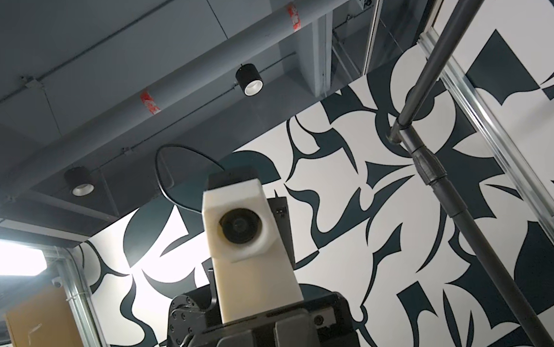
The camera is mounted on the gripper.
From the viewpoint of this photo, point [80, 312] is 28.8 inches away.
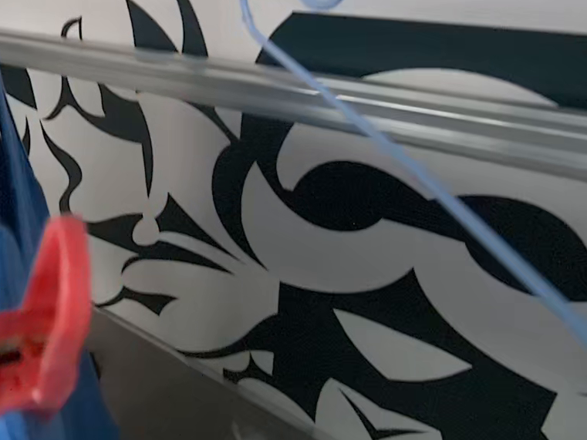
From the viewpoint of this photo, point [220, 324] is 26.5 inches away.
